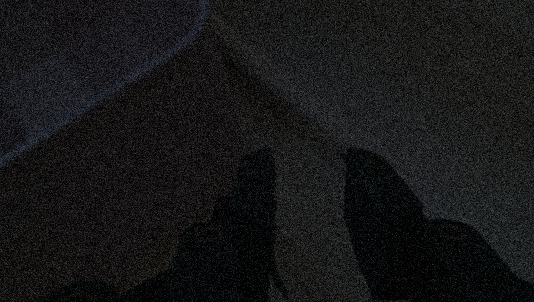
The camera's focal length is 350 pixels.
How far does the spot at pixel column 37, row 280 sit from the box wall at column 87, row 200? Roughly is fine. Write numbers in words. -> Forty-four millimetres
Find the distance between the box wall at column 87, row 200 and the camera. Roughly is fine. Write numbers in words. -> One hundred thirty-five millimetres
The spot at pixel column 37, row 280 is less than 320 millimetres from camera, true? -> Yes
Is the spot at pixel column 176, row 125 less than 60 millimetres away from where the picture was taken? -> No
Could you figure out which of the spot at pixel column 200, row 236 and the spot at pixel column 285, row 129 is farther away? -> The spot at pixel column 285, row 129
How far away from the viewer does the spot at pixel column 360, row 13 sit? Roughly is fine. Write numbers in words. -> Two hundred eighty-seven millimetres
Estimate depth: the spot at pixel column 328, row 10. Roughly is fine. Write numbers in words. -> Two hundred ninety-three millimetres
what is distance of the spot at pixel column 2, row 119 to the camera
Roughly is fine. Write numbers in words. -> Two hundred seventy-two millimetres
